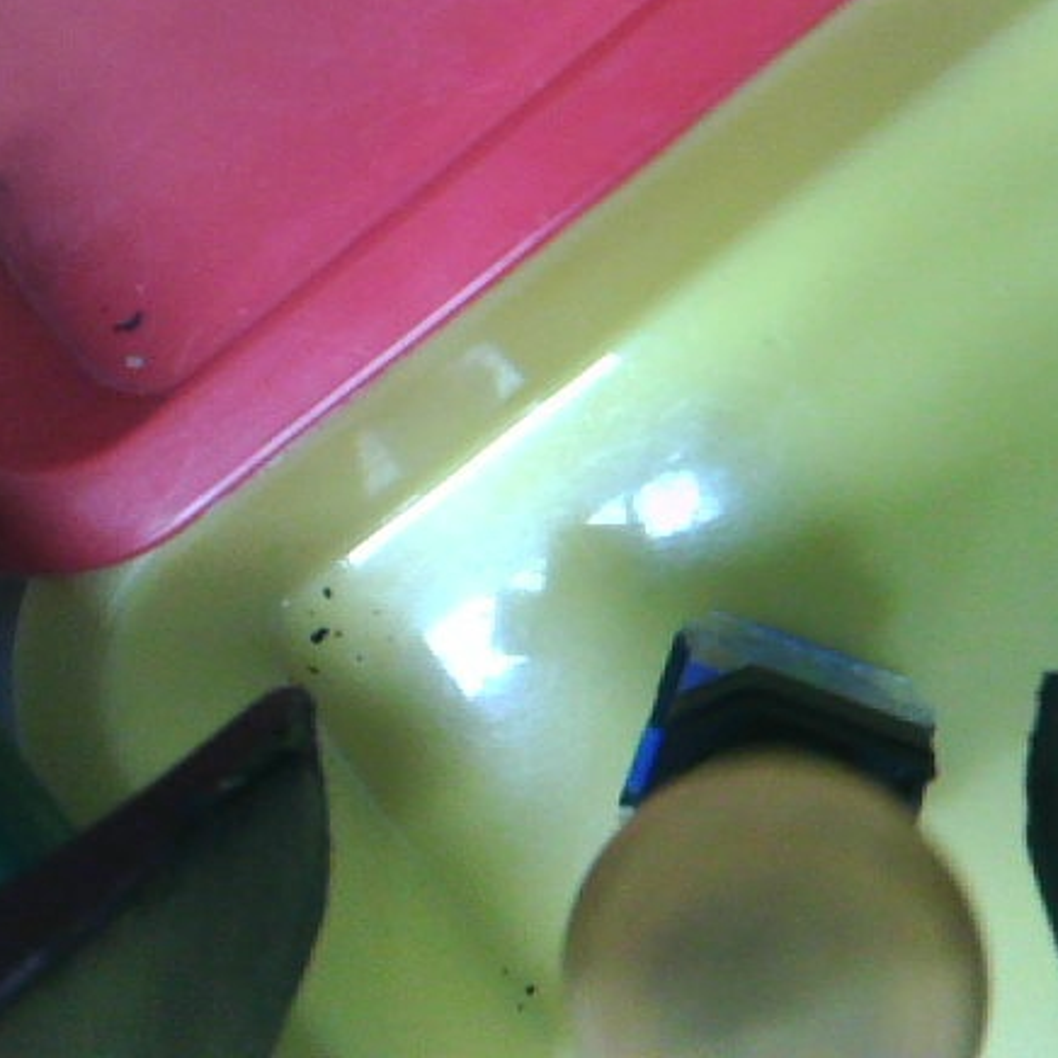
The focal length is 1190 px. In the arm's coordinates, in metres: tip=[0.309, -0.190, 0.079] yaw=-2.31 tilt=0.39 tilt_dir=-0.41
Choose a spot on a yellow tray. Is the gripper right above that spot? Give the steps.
Yellow tray: pixel (1015, 348)
Spot straight below the gripper: (702, 775)
Gap right in the image ≈ 0.038 m
Gap up in the image ≈ 0.046 m
Image right, in the arm's axes = (cos(yaw), sin(yaw)) = (cos(-2.31), sin(-2.31)) = (-0.674, -0.739)
Image up, in the arm's axes = (-sin(yaw), cos(yaw)) = (0.739, -0.674)
Move = gap right · image right + gap up · image up = 0.038 · (-0.674, -0.739) + 0.046 · (0.739, -0.674) = (0.008, -0.059) m
New position = tip + move = (0.309, -0.190) + (0.008, -0.059) = (0.317, -0.249) m
Length of the move = √(0.008² + (-0.059)²) = 0.060 m
Lined up (within 0.02 m)? 0.060 ≥ 0.02, so no
